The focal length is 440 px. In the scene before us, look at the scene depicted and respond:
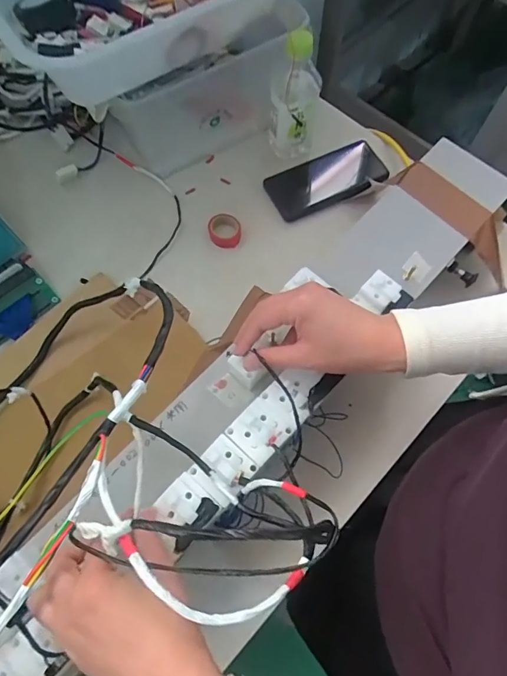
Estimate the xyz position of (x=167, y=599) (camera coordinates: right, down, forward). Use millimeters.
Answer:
(-54, 163, 277)

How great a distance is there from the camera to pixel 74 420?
0.485m

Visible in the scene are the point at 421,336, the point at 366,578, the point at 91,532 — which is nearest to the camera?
the point at 91,532

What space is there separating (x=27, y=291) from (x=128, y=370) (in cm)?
16.8

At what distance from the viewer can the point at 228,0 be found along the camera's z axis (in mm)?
456

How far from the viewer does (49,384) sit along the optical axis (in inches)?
20.64

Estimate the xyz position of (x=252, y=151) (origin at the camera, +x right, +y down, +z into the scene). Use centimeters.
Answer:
(-0.2, -28.0, 66.7)

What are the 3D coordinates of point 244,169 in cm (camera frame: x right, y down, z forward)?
(-1.3, -24.9, 65.3)

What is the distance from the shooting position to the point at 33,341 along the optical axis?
53.9 cm

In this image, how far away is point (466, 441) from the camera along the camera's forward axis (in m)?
0.399

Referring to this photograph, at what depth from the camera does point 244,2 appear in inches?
18.14

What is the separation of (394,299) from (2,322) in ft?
1.463

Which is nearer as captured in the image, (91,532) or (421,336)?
(91,532)

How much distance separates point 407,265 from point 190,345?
26.4 cm

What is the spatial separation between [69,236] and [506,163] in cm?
103.1

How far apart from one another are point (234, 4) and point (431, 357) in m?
0.414

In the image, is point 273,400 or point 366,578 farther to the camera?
point 366,578

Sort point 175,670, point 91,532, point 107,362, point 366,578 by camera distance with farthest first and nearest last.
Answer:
point 107,362, point 366,578, point 91,532, point 175,670

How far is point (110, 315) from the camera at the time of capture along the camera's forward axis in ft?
1.806

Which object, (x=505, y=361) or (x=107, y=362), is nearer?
(x=505, y=361)

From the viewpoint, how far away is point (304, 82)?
1.899 feet

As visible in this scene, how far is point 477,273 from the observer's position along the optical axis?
529mm

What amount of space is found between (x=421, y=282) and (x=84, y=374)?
40.8 cm
